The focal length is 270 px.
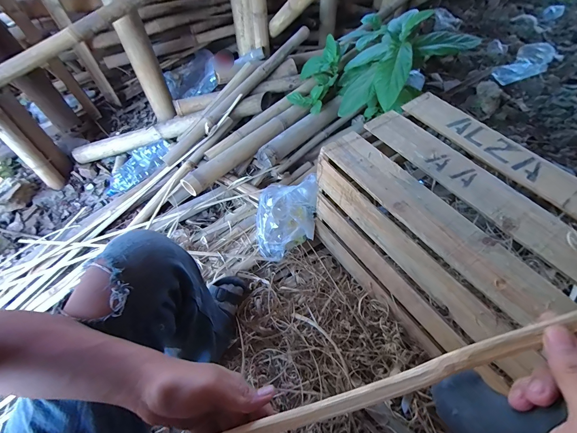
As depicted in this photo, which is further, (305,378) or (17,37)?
(17,37)

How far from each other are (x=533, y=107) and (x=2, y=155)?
229.5 cm

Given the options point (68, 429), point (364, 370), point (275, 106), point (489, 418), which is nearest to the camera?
point (489, 418)

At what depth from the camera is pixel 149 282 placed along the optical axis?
0.345 metres

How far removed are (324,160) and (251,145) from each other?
0.435 metres

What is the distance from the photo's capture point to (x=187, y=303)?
1.332ft

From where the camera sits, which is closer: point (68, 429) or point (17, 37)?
point (68, 429)

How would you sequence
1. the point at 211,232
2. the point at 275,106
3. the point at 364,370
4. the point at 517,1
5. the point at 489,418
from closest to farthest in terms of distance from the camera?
the point at 489,418 < the point at 364,370 < the point at 211,232 < the point at 275,106 < the point at 517,1

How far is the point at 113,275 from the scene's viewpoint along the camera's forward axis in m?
0.322

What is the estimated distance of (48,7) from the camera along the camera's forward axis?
948 millimetres

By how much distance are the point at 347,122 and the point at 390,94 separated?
30.8cm

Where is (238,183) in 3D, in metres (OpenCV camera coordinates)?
(-0.171, -0.115, 0.947)

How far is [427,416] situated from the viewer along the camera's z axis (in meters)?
0.555

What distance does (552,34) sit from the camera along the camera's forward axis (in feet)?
4.854

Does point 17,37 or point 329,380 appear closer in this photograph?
point 329,380

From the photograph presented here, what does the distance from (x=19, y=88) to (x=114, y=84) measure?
17.51 inches

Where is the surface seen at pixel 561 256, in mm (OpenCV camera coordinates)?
(430, 64, 432)

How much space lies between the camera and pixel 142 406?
0.245 metres

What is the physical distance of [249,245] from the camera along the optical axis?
87.4 cm

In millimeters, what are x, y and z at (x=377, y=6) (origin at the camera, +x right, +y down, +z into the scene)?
(504, -1187, 1546)

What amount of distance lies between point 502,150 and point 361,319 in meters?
0.489

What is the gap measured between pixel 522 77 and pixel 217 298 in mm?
1633

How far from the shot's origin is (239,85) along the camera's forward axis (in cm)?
111.9
